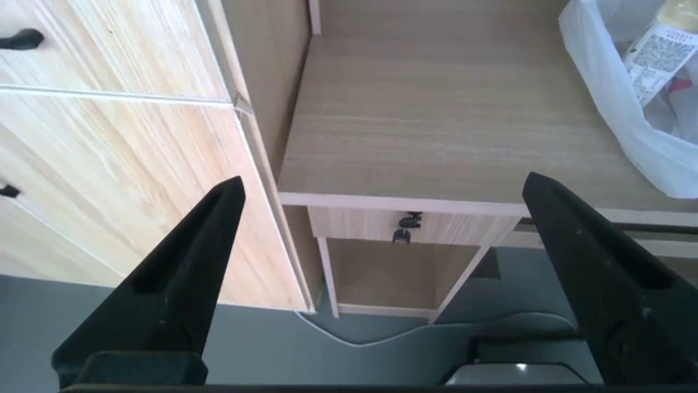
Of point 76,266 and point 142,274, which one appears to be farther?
point 76,266

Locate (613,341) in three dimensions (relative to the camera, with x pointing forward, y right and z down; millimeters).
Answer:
(85, 62, 31)

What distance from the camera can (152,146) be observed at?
443 mm

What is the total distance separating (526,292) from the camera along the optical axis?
114.1 centimetres

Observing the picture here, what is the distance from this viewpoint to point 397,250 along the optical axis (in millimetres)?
1079

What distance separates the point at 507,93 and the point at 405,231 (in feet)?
0.881

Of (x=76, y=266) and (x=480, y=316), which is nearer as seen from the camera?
(x=76, y=266)

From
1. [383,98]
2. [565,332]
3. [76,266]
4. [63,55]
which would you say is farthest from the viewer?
[565,332]

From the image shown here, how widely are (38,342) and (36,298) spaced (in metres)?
0.149

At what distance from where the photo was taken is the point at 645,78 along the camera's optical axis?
482mm

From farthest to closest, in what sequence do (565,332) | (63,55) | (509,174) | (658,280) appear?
(565,332), (509,174), (63,55), (658,280)

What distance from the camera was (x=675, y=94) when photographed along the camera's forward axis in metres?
0.522

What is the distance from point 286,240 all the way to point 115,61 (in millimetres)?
379

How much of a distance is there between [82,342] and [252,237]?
576 mm

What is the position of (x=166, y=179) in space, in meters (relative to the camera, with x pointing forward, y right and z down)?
(0.503, -0.257, -0.038)

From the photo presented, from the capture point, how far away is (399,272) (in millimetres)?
1042

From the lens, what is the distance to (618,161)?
0.480 metres

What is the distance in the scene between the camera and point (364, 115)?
1.706ft

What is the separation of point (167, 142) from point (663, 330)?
1.545 feet

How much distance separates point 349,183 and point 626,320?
38.3cm

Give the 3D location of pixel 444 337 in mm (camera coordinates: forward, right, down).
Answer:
(1069, 276, 385)

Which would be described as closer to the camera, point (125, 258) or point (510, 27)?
point (510, 27)

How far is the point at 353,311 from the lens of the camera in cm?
106.7
